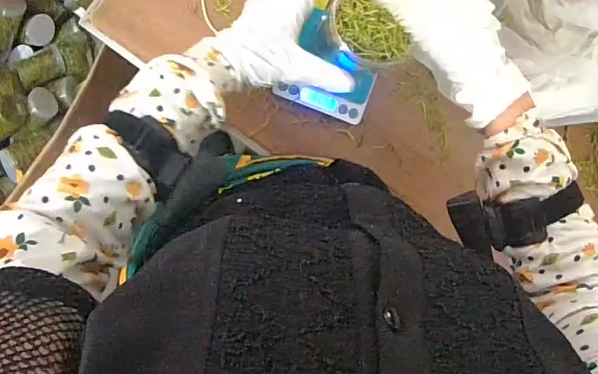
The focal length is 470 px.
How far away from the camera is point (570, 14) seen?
0.448m

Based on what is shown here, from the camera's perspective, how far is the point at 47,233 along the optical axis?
0.856 feet

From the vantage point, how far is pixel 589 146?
1.875 ft

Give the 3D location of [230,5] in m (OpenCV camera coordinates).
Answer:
(-0.080, -0.206, 0.498)

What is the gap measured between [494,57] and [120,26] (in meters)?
0.391

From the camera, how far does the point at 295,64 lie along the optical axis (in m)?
0.388

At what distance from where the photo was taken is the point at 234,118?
511 mm

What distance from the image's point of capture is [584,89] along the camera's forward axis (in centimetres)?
44.7

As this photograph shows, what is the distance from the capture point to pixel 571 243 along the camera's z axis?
1.016 ft

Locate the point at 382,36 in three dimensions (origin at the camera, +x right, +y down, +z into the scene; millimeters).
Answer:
(71, -129, 380)

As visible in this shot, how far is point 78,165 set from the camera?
0.294 metres

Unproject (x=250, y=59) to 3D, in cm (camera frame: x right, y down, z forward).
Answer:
(-4.1, -10.5, 37.3)

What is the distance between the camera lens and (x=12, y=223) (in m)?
0.247

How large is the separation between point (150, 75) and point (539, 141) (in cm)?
30.9
